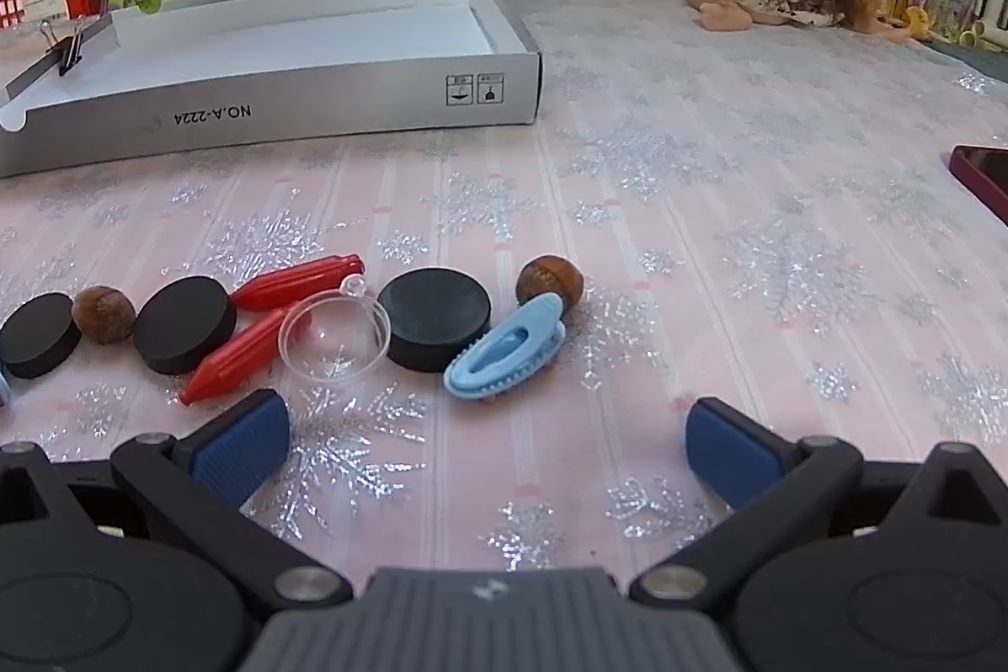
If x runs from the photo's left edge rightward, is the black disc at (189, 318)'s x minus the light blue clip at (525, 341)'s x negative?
yes
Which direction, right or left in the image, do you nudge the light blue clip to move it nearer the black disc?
left
